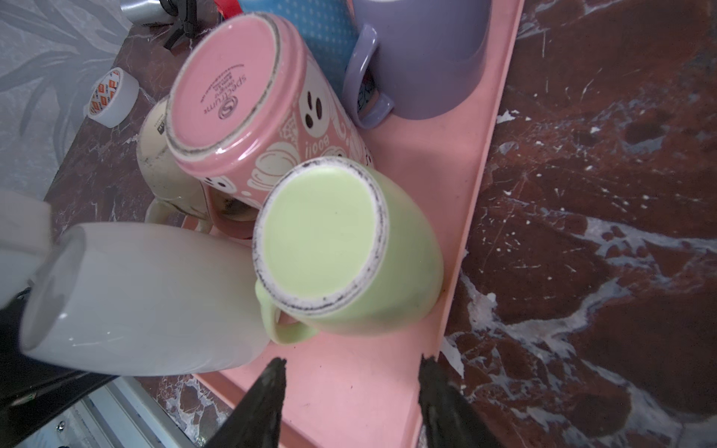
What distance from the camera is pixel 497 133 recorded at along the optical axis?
0.599ft

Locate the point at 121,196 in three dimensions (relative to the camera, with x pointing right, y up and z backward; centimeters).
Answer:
(-32.6, 4.0, -36.2)

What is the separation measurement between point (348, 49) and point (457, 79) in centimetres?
8.3

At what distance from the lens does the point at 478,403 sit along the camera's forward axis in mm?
148

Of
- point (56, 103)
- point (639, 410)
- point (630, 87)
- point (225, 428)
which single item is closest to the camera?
point (225, 428)

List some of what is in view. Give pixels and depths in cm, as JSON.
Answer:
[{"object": "upside-down green mug", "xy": [325, 240], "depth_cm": 9.2}, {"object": "white mug", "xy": [147, 295], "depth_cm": 11.8}, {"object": "pink mug", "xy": [233, 89], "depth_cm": 12.2}]

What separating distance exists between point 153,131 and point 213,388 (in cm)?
19.3

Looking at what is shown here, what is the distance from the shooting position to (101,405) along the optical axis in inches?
10.57

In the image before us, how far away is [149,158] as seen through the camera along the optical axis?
0.18 m

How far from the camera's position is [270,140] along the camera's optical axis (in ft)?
0.35

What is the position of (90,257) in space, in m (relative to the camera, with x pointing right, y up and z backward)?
(-0.112, -0.013, -0.109)

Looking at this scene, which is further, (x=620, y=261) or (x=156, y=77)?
(x=156, y=77)

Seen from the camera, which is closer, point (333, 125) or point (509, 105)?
point (333, 125)

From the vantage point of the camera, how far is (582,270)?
0.14 meters

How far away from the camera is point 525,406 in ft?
0.46

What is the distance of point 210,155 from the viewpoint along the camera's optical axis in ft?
0.36

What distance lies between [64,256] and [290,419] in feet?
0.54
